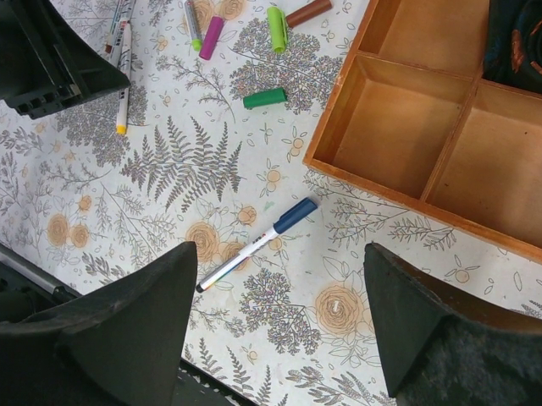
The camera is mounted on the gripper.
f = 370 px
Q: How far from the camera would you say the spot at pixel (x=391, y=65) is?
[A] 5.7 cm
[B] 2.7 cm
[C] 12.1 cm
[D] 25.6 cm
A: [D] 25.6 cm
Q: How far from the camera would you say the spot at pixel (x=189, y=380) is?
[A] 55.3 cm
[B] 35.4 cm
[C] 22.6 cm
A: [B] 35.4 cm
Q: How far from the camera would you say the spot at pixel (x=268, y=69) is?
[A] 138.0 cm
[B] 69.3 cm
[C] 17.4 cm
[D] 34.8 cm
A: [D] 34.8 cm
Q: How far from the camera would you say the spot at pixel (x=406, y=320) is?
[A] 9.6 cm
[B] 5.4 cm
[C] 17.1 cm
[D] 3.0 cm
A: [A] 9.6 cm
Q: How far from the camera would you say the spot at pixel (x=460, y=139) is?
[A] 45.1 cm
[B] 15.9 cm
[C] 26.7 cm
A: [C] 26.7 cm
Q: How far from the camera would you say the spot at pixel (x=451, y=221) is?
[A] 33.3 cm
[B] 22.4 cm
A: [B] 22.4 cm
